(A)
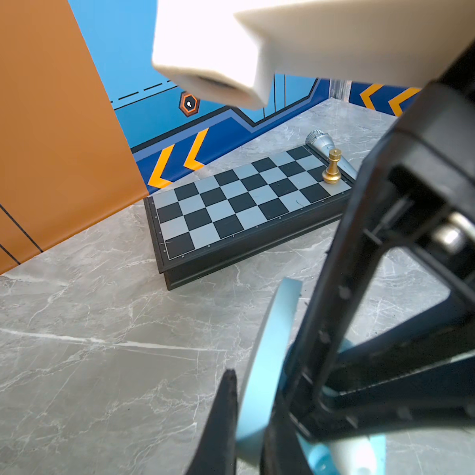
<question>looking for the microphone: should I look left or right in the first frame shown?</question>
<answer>right</answer>
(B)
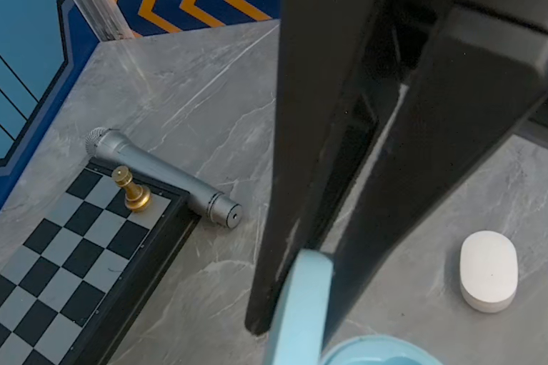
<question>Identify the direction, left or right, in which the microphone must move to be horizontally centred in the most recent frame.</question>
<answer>right</answer>
